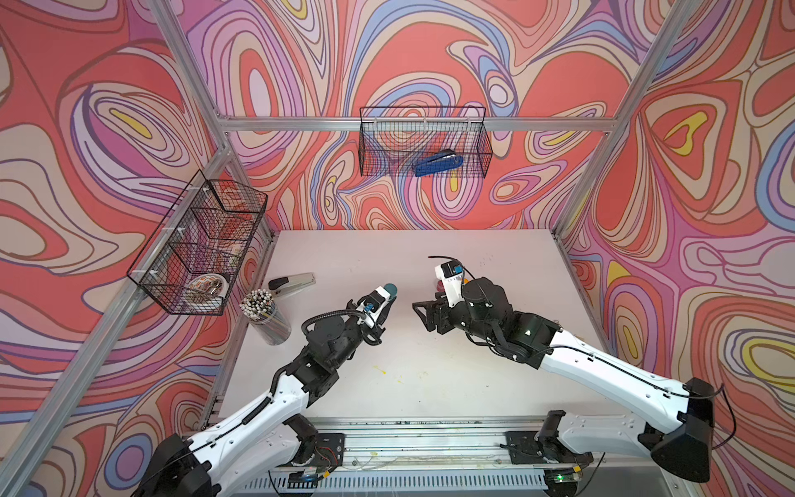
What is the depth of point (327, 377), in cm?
58.0
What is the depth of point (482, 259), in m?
1.143
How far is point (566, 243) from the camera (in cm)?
122.7
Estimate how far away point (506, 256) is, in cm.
115.0
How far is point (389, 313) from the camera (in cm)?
70.4
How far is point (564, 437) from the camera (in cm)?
62.1
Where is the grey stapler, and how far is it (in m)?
(298, 282), 1.049 m
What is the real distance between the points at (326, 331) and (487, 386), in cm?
52.7
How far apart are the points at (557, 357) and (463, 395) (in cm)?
42.9
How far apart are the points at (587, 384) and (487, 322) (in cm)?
17.2
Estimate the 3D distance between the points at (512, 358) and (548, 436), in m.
0.294
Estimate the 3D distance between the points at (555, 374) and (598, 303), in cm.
66.9
